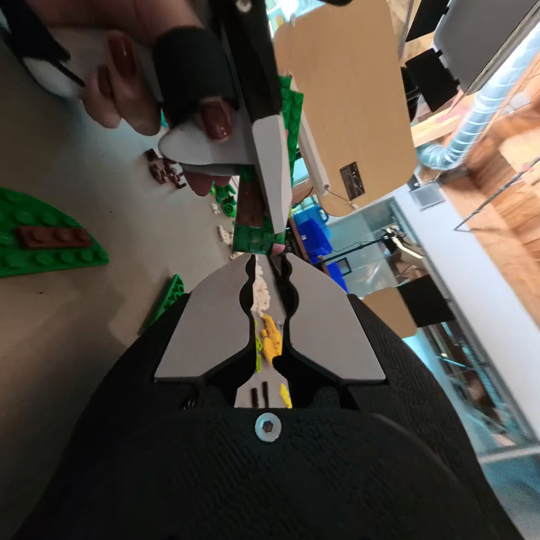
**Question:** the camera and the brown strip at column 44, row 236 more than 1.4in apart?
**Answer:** Yep.

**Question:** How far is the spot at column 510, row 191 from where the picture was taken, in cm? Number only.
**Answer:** 294.1

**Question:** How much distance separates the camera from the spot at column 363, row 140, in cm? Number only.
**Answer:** 45.5

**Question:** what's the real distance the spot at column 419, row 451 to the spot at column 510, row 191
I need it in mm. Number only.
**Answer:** 4367

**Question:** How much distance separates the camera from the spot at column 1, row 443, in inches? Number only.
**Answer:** 2.4

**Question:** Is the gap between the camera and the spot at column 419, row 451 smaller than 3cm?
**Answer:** Nope.

